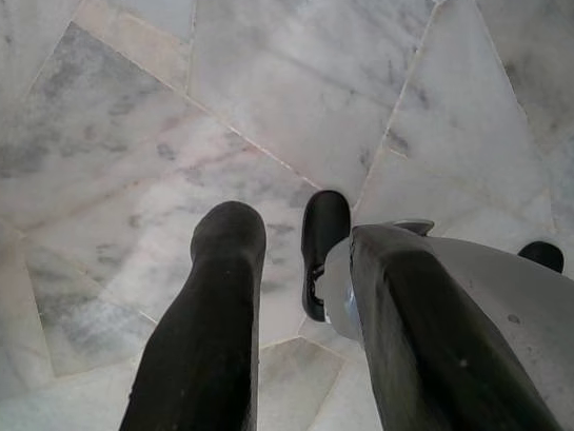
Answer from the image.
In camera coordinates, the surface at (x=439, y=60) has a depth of 61.0 cm.
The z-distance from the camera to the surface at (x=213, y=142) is 61.8 cm.
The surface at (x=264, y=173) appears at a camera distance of 62.3 cm.
